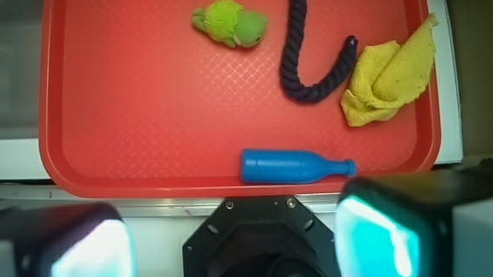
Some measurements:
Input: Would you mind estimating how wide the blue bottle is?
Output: 1.2 inches wide.
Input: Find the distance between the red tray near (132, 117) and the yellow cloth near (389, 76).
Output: Roughly 10.5 inches in a straight line.
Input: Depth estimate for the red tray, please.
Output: The depth is 11.5 inches.
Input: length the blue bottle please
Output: Looks like 4.5 inches.
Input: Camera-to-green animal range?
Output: It's about 10.3 inches away.
